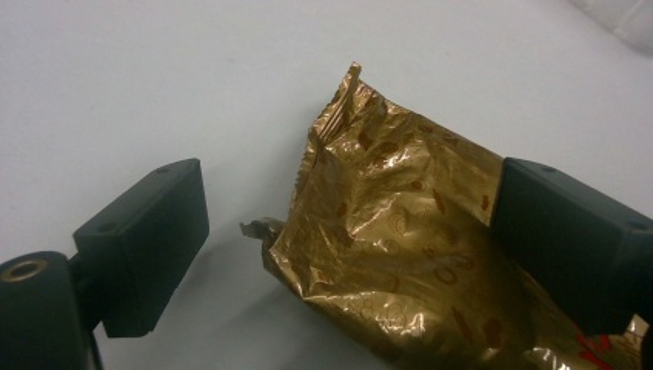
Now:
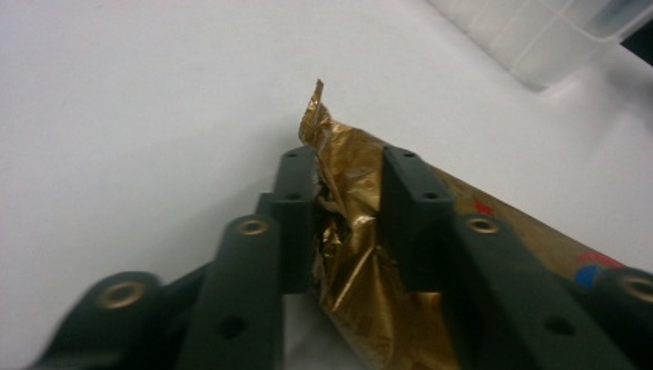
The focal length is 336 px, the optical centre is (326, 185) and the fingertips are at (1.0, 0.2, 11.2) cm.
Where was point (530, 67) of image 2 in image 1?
[641, 25]
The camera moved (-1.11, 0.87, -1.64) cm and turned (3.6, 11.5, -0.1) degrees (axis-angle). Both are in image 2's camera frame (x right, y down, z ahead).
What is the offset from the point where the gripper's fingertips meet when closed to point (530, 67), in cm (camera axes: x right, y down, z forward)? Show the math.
Same point in image 1: (641, 25)
Lens distortion: small
With the camera's turn undone = (641, 25) rotated by (-3.6, -11.5, 0.1) degrees = (528, 71)
Disparity in y = 71 - 67 = 4 px, too small to triangulate
Depth by eye ≈ 27.0 cm
Right of the camera ≈ 16.6 cm
Down from the camera ≈ -9.6 cm
Offset = (right, down, depth) - fingertips = (16.6, -9.6, 27.0) - (1.0, 0.2, 11.2) = (15.6, -9.8, 15.8) cm
Between the fingers? no
